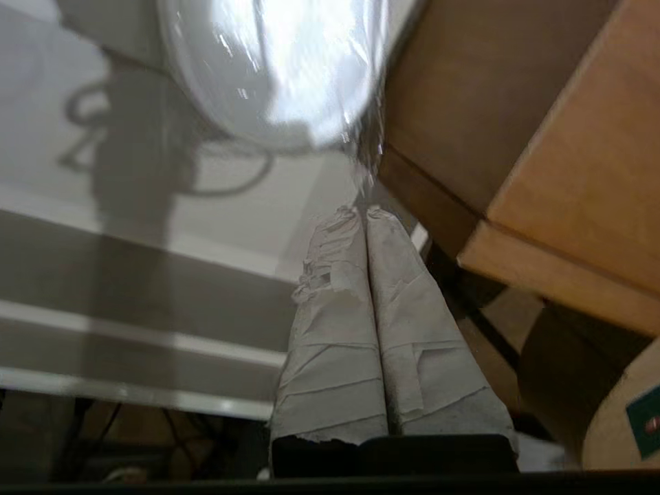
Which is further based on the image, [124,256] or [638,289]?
[124,256]

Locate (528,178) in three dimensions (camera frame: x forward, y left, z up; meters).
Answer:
(0.163, -0.073, 0.025)

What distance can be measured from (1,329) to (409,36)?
1.251 feet

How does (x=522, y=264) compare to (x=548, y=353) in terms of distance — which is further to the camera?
(x=548, y=353)

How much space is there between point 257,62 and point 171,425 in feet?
3.925

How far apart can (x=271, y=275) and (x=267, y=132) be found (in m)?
0.353

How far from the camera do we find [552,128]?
157mm

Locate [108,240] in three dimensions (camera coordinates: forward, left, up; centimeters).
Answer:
(49.8, 25.2, 0.8)

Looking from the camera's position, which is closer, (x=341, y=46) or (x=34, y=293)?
(x=341, y=46)

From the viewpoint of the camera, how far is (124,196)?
1.572 feet

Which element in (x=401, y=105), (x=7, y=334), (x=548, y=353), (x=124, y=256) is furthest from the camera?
(x=548, y=353)

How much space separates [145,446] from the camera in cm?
117.1

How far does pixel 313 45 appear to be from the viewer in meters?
0.216

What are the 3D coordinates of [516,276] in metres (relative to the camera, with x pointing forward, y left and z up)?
(0.185, -0.078, -0.012)

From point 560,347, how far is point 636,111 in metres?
0.577

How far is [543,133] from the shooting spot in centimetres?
15.7

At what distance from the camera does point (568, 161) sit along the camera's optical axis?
0.165 meters

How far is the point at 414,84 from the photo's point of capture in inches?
9.72

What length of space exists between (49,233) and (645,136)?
520 millimetres

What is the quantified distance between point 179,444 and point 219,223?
36.69 inches

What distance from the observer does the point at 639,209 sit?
18.5cm

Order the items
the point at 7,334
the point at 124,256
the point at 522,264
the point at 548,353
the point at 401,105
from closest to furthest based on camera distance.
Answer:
1. the point at 522,264
2. the point at 401,105
3. the point at 7,334
4. the point at 124,256
5. the point at 548,353

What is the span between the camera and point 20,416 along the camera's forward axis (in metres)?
0.775
